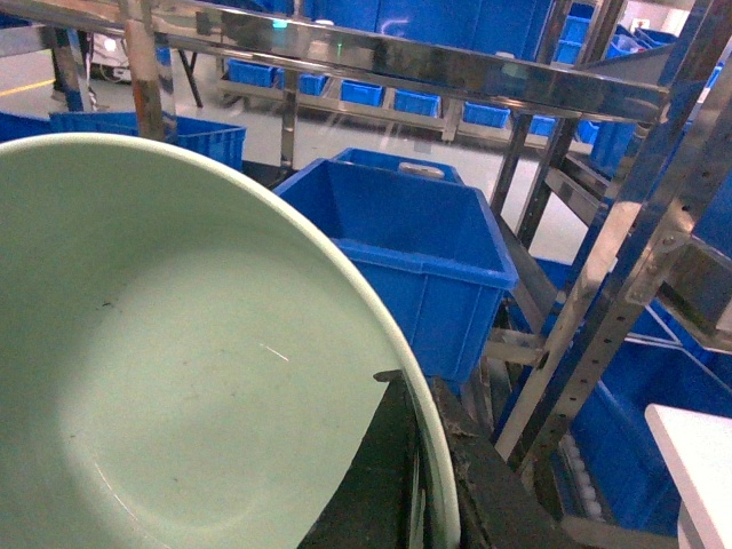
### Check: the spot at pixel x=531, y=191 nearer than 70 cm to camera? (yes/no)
No

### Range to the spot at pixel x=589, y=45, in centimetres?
104.7 cm

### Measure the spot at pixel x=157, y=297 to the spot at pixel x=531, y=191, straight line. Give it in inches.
52.1 in

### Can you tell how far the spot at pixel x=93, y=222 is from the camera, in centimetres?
9.9 cm

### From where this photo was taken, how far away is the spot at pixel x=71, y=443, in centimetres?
12.0 cm

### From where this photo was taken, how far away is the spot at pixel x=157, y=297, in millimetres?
114 mm

